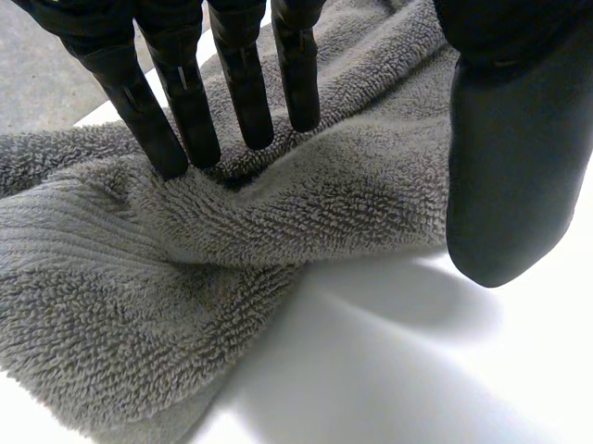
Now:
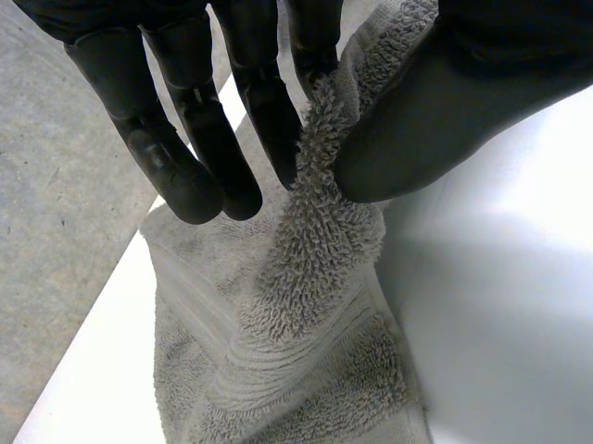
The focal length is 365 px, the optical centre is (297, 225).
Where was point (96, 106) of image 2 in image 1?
[28, 20]
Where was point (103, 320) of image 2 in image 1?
out of view
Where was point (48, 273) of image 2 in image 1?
out of view
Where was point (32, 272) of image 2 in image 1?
out of view
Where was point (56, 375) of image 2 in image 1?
out of view
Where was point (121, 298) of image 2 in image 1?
out of view
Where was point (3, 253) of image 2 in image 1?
out of view
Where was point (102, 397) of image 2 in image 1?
out of view
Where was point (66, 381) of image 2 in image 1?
out of view
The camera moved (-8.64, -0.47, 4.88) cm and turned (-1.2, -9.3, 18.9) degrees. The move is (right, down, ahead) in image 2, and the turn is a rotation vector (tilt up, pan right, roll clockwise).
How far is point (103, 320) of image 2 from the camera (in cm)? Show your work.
Same point in image 1: out of view, so can't triangulate
Depth by eye ≈ 50.2 cm
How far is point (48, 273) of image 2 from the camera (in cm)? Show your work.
Same point in image 1: out of view, so can't triangulate
Depth by eye ≈ 54.3 cm
